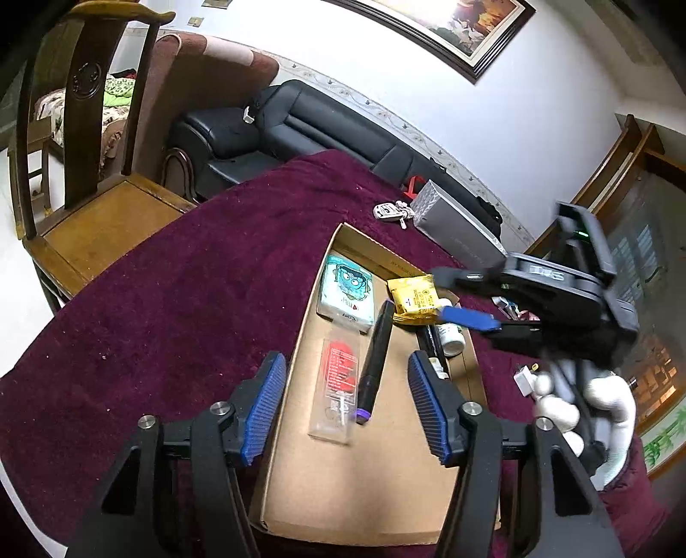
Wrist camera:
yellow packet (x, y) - column 414, row 298
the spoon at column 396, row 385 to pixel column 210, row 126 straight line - Spoon not visible
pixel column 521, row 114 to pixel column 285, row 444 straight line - 211.0cm
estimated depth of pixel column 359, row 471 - 15.1cm
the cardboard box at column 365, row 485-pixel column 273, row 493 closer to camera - Pixel column 273, row 493
